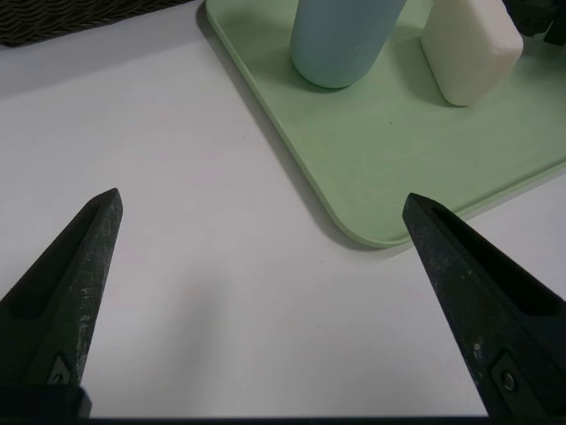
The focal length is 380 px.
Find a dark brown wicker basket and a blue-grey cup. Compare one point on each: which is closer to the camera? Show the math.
Dark brown wicker basket: pixel (18, 22), depth: about 27.8 cm
Blue-grey cup: pixel (341, 27), depth: about 24.5 cm
Compare the depths: 24.5 < 27.8
Closer: blue-grey cup
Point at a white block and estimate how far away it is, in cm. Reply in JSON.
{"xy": [471, 40], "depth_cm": 26.4}
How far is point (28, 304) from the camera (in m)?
0.075
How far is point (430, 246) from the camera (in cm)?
10.6
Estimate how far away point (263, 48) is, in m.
0.313
